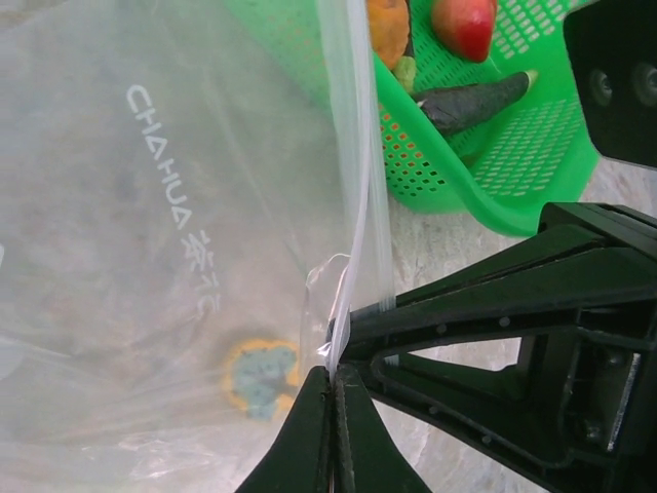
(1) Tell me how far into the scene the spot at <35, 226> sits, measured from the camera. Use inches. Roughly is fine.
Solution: 8 inches
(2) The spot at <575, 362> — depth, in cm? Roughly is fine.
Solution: 10 centimeters
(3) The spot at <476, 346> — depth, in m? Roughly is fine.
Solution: 0.32 meters
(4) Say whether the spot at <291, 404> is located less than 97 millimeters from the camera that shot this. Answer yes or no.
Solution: no
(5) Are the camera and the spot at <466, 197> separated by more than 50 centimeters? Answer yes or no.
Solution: no
